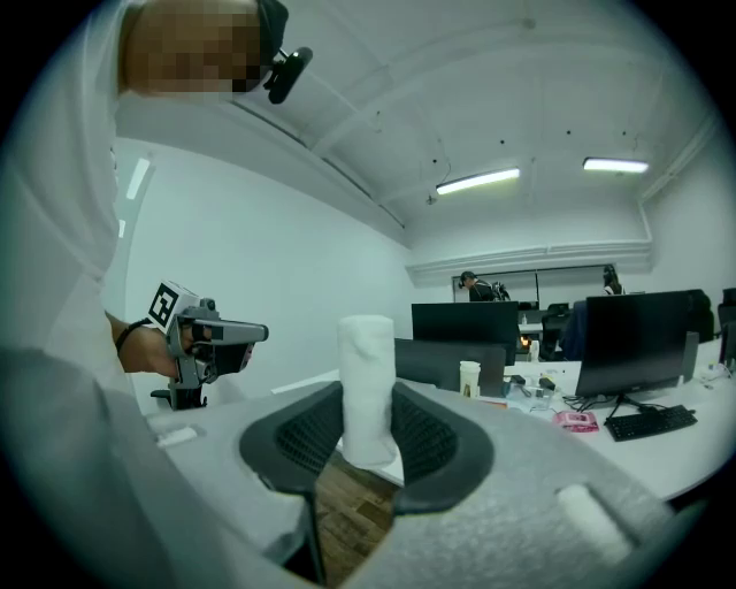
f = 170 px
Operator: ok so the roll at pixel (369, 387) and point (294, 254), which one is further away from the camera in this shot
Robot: point (294, 254)
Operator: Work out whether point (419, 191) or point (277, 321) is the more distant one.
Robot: point (419, 191)
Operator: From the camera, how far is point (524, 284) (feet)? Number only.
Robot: 9.7
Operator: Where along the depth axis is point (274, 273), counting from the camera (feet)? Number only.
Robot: 5.1
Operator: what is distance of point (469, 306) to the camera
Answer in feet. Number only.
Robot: 3.0
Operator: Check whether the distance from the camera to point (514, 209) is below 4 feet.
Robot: no
